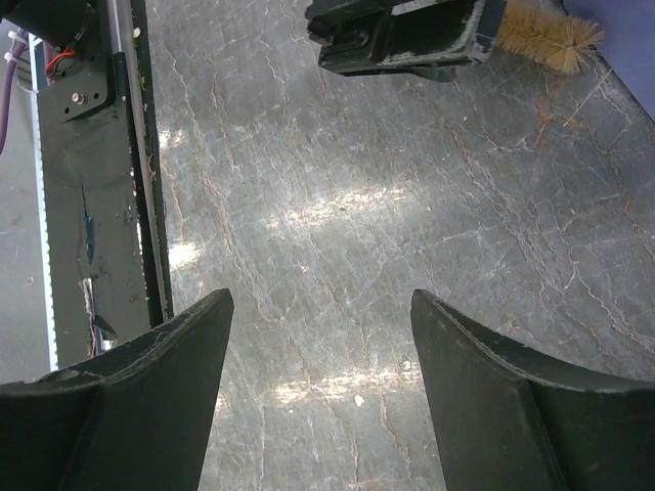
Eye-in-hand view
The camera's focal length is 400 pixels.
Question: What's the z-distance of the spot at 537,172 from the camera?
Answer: Around 9.5 in

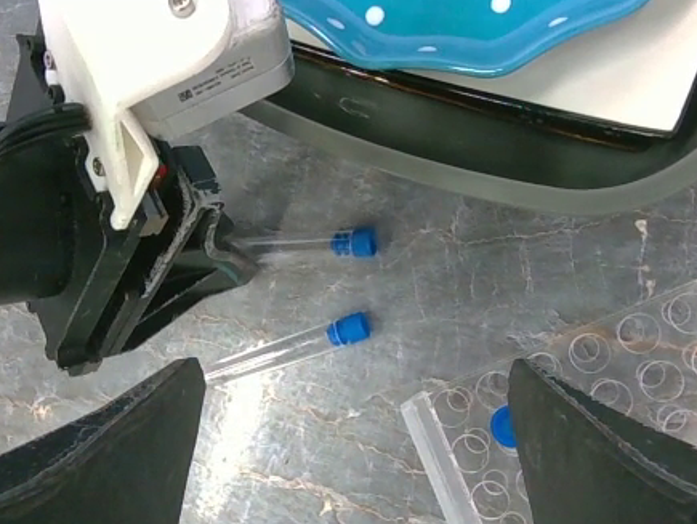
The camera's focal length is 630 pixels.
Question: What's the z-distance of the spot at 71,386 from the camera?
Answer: Around 13.1 in

